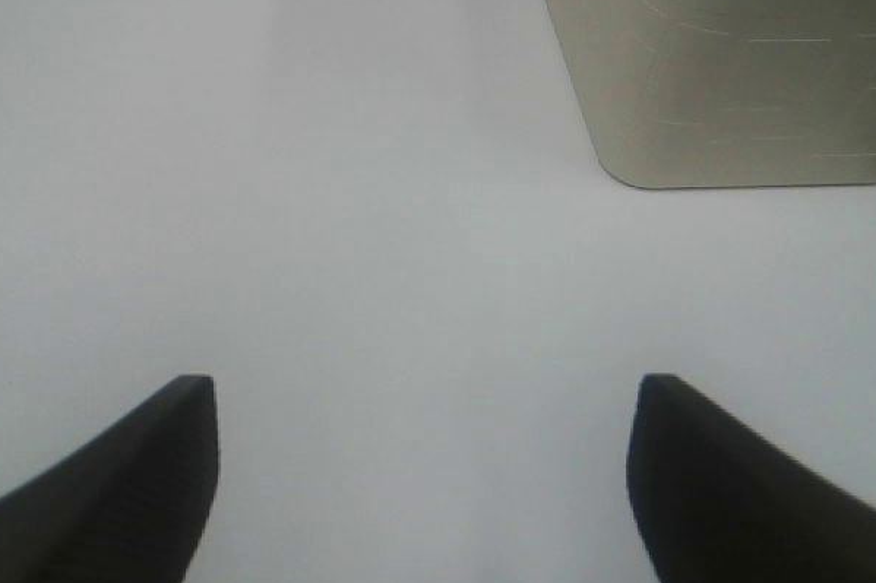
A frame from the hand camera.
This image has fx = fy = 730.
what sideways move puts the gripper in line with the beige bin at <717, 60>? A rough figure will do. Right by 16 cm
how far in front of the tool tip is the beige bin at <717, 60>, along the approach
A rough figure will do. 29 cm
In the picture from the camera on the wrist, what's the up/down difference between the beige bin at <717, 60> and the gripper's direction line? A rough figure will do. Up by 2 cm
